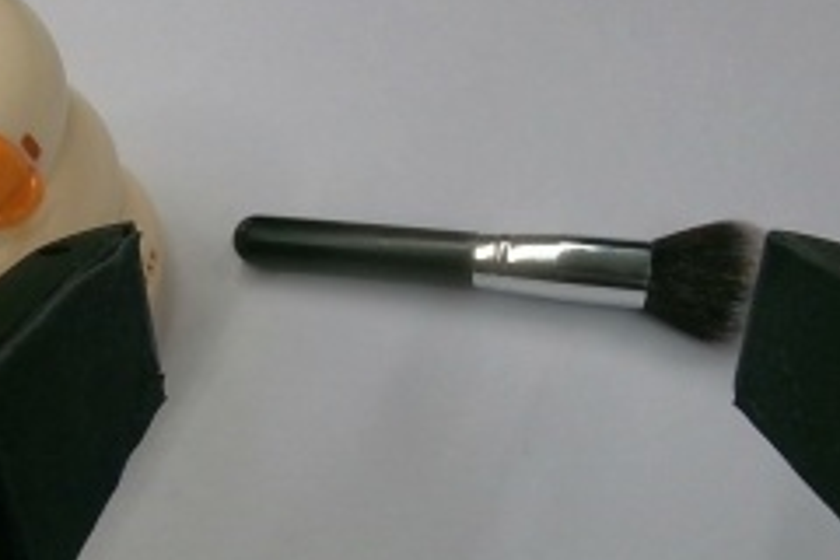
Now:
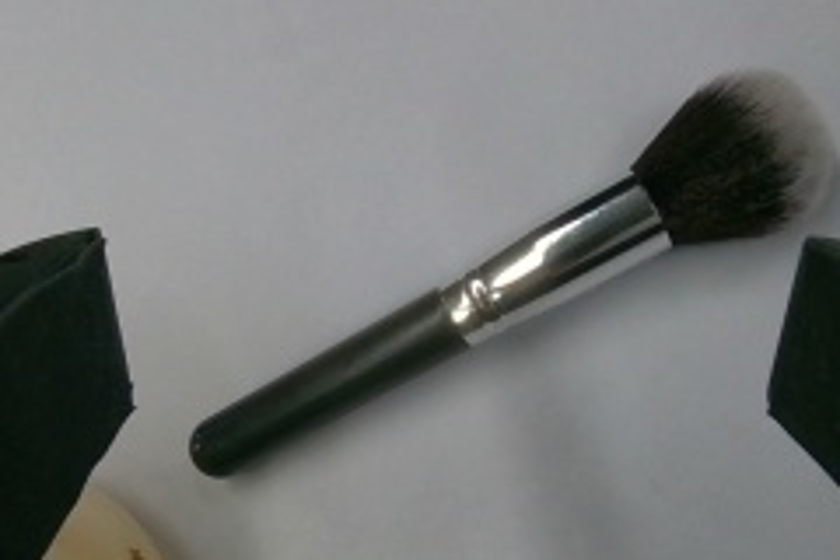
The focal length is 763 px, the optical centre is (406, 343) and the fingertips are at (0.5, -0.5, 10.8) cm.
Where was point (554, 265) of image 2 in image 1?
[562, 267]
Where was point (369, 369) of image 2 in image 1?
[398, 250]
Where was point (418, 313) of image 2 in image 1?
[452, 237]
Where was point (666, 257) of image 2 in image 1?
[636, 313]
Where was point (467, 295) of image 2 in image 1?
[493, 247]
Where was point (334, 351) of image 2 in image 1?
[379, 226]
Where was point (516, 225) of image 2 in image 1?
[549, 223]
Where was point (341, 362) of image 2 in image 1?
[380, 233]
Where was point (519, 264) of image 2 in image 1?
[540, 248]
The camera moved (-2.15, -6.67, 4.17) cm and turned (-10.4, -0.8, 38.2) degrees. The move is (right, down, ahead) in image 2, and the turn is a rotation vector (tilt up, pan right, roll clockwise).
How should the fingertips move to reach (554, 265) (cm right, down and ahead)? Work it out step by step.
Same point in image 1: (562, 267)
Lens distortion: small
Corrected for the turn = (562, 267) rotated by (10.4, 0.8, -38.2) degrees = (449, 44)
Shift in y = 44 - 265 = -221 px
Pixels from centre = 44 - 343 = -299 px
Depth = (focal length * move down - pixels from centre * move ahead) / shift = (763 * (-6.67) - (-299) * 4.17) / (-221) = (-5089.21 - (-1246.83)) / (-221) = -3842.38 / (-221) = 17.4 cm
Right of the camera = (x - centre x) * depth / focal length = (554 - 406) * 17.4 / 763 = 3.4 cm
Down from the camera = (y - centre y) * depth / focal length = (265 - 343) * 17.4 / 763 = -1.8 cm
Offset = (right, down, depth) - fingertips = (3.4, -1.8, 17.4) - (0.5, -0.5, 10.8) = (2.9, -1.3, 6.6) cm
Would closing now pinch that exact spot? no
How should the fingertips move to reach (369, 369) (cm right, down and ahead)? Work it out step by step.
Same point in image 1: (398, 250)
Lens distortion: small
Corrected for the turn = (398, 250) rotated by (10.4, 0.8, -38.2) degrees = (304, 138)
Shift in y = 138 - 369 = -231 px
Pixels from centre = 138 - 343 = -205 px
Depth = (focal length * move down - pixels from centre * move ahead) / shift = (763 * (-6.67) - (-205) * 4.17) / (-231) = (-5089.21 - (-854.85)) / (-231) = -4234.36 / (-231) = 18.3 cm
Right of the camera = (x - centre x) * depth / focal length = (369 - 406) * 18.3 / 763 = -0.9 cm
Down from the camera = (y - centre y) * depth / focal length = (369 - 343) * 18.3 / 763 = 0.6 cm
Offset = (right, down, depth) - fingertips = (-0.9, 0.6, 18.3) - (0.5, -0.5, 10.8) = (-1.4, 1.1, 7.5) cm
Would closing now pinch that exact spot? no
